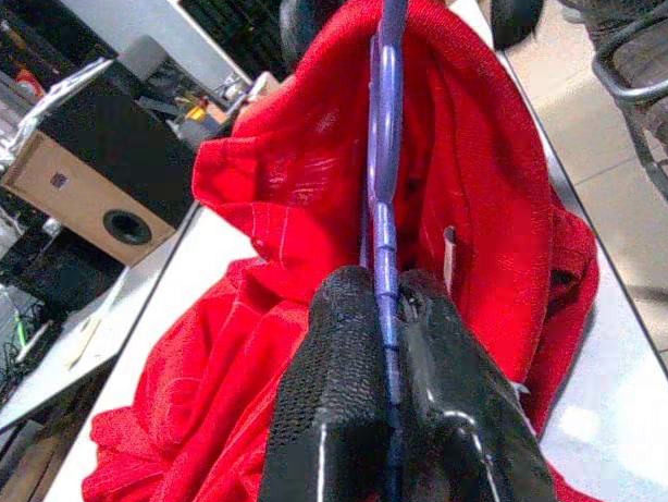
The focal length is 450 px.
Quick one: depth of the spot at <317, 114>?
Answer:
15.8 cm
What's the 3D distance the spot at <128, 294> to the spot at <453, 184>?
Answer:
95.1 cm
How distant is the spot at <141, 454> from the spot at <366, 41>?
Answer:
28.4 cm
